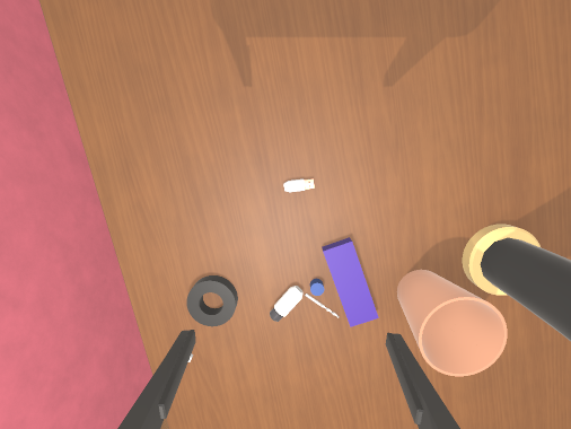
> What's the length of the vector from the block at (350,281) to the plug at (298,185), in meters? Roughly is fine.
0.14 metres
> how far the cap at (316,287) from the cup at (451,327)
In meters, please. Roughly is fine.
0.17 metres
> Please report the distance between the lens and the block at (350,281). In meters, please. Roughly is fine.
0.42 metres
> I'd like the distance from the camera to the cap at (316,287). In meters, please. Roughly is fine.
0.42 metres
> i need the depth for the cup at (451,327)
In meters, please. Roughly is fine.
0.39 metres
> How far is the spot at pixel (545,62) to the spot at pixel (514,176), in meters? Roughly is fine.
0.13 metres
